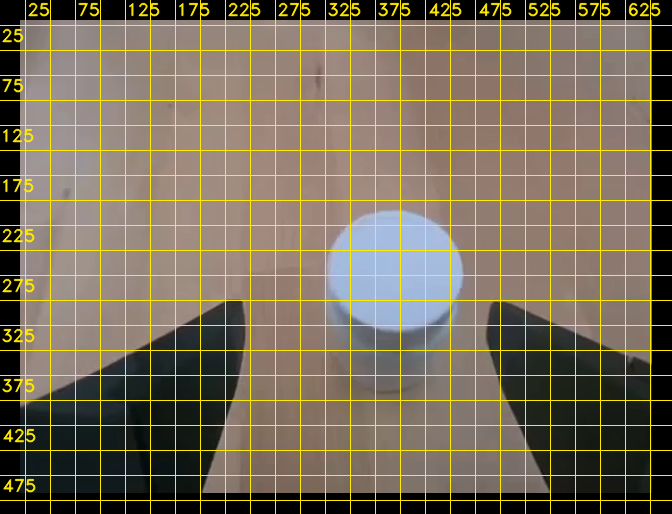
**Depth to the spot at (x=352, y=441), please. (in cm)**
15.8 centimetres

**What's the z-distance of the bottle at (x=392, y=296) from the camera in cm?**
11.0 centimetres

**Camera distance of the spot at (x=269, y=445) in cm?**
15.9 centimetres

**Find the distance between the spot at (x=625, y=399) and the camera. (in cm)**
6.5 centimetres

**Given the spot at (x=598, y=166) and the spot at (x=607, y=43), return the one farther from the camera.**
the spot at (x=607, y=43)

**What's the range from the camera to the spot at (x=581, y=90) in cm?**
23.0 centimetres

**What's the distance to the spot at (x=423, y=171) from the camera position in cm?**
21.2 centimetres

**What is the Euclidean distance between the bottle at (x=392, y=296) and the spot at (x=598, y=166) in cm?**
15.7 centimetres

